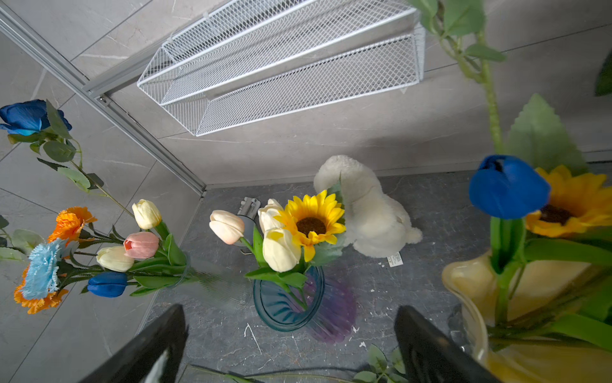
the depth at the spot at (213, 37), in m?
Close to 0.371 m.
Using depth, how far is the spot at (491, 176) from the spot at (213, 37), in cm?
About 42.9 cm apart.
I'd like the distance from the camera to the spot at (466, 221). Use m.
Close to 0.428 m.
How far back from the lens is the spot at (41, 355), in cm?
I'd say 49.5 cm.
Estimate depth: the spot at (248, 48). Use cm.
The spot at (248, 48) sits about 34.3 cm away.
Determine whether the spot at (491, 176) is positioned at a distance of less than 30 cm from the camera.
Yep.
